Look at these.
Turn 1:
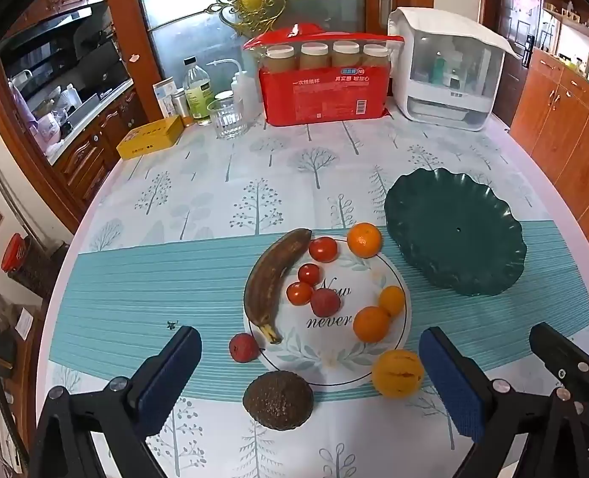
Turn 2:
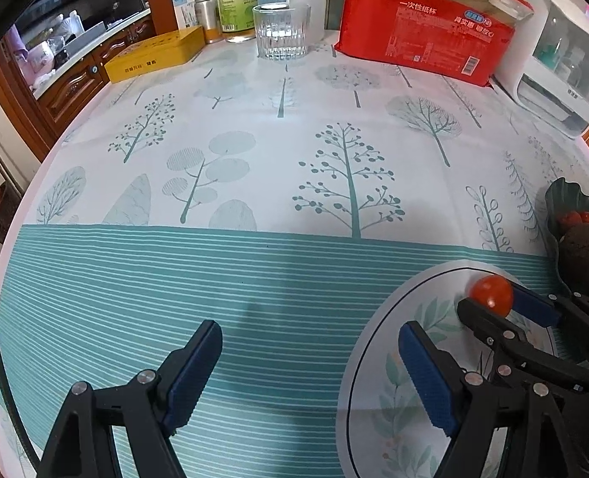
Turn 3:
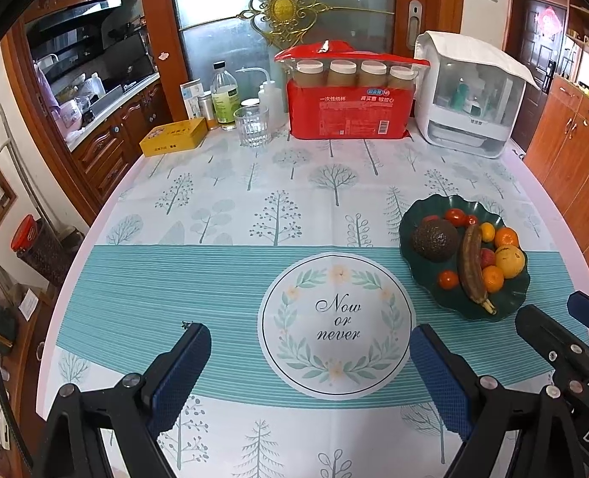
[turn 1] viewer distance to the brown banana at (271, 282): 29.9 cm.
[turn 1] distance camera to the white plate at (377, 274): 31.9 cm.
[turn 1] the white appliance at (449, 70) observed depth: 42.8 cm.
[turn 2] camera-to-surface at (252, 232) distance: 17.7 cm.
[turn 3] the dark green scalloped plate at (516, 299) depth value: 27.1 cm.
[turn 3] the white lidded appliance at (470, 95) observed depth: 43.9 cm.
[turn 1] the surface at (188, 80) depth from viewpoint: 54.1 cm.
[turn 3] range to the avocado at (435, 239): 31.8 cm.
